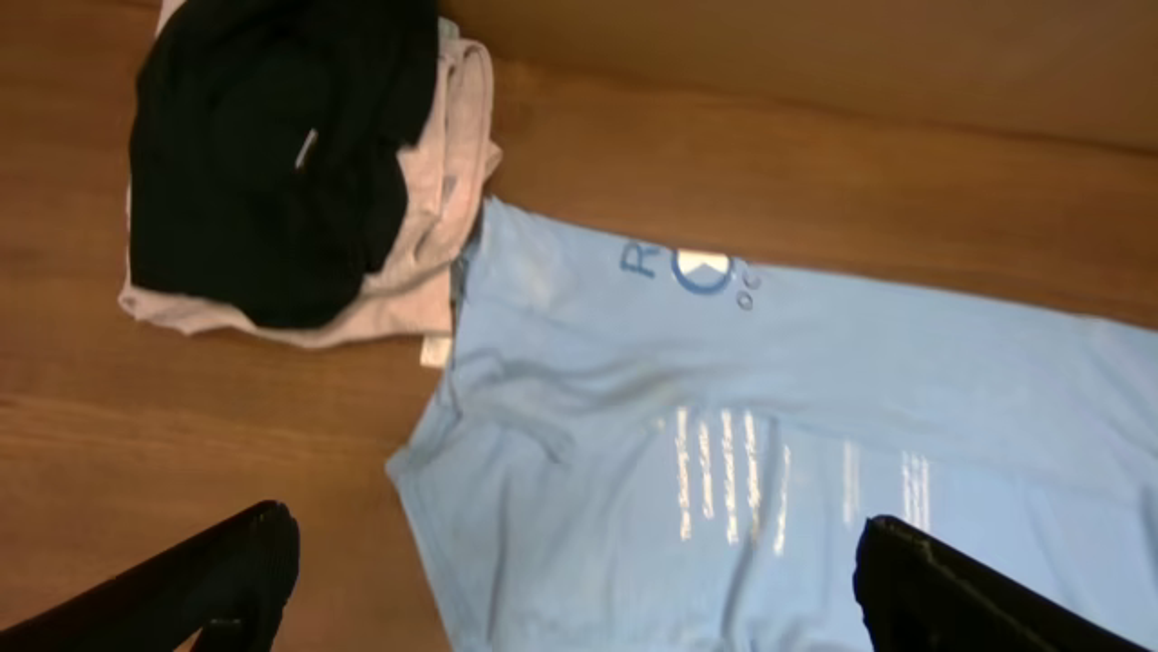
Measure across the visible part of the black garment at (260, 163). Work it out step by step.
True size ~ 17.2 cm
Endpoints: (131, 163), (397, 163)
Size in pixels = 397 - 131 = 266 px
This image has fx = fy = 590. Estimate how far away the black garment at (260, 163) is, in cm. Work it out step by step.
Distance from the camera = focal length * true size / size in pixels = 590 * 17.2 / 266 = 38.2 cm
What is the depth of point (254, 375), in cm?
48.3
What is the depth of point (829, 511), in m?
0.50
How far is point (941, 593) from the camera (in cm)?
7.4
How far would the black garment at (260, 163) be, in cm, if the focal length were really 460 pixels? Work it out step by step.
Distance from the camera = focal length * true size / size in pixels = 460 * 17.2 / 266 = 29.7 cm
